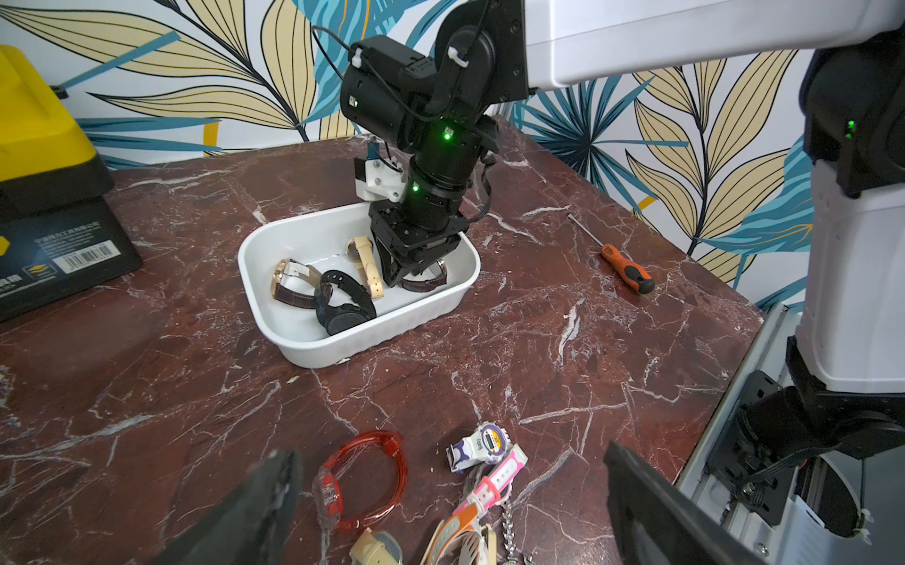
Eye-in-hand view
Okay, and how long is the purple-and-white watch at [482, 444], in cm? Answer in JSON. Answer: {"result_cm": 6.0}
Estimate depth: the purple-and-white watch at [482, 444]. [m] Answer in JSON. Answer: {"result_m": 0.281}
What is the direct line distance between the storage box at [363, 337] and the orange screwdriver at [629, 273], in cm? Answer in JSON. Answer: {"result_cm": 42.5}
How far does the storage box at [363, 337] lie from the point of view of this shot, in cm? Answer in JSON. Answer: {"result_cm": 31.6}
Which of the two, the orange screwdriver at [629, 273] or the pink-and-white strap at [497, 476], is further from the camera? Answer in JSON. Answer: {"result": "orange screwdriver"}
